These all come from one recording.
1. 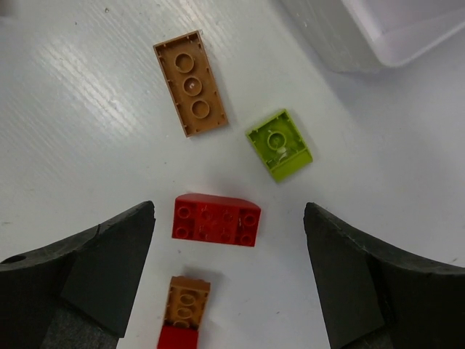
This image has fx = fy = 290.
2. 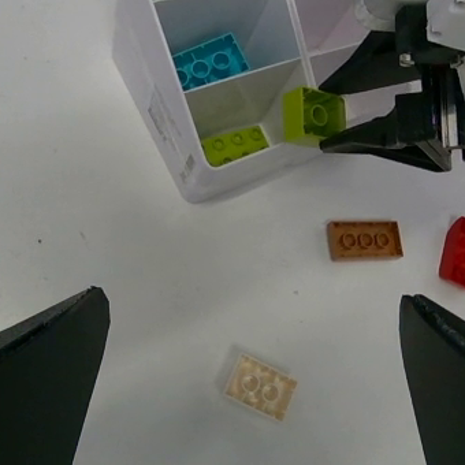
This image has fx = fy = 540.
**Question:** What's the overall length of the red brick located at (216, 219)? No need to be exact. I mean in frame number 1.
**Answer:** 6 centimetres.

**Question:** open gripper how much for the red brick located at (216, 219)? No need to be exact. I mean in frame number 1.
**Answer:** 3 centimetres.

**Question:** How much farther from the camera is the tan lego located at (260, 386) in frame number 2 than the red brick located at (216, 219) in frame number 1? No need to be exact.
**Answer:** 16 centimetres.

